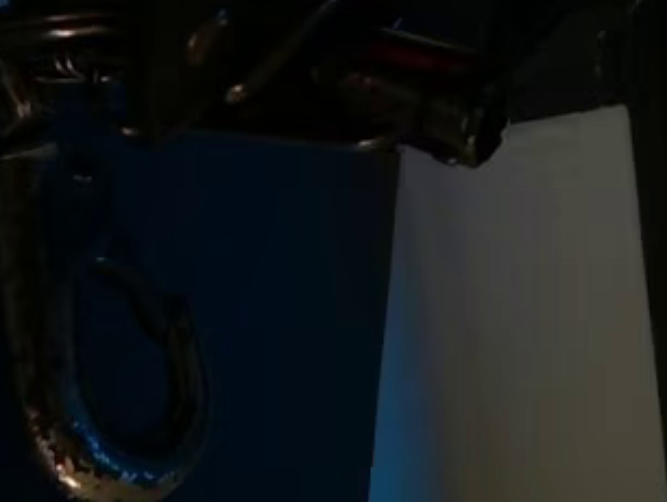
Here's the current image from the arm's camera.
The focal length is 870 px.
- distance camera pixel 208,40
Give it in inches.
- 3.3 inches
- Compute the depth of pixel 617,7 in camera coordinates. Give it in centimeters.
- 8.7 centimeters
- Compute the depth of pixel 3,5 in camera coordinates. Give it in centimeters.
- 8.3 centimeters
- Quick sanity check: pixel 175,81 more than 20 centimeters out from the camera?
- nope
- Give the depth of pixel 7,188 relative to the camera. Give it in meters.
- 0.095 meters
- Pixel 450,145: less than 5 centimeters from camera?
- nope
